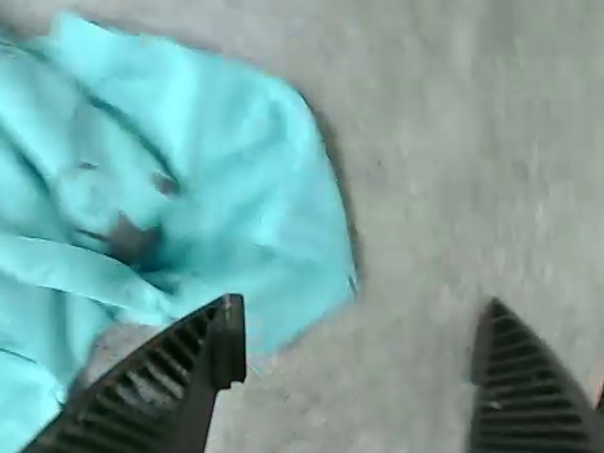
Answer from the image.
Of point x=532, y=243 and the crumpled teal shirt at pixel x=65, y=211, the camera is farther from point x=532, y=243.
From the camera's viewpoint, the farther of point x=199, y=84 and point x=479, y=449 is point x=199, y=84.
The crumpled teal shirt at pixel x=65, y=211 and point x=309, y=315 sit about four inches from each other.
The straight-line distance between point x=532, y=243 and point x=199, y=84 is seven inches.
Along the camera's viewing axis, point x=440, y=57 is ten inches out.
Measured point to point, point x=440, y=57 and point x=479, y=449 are eight inches apart.
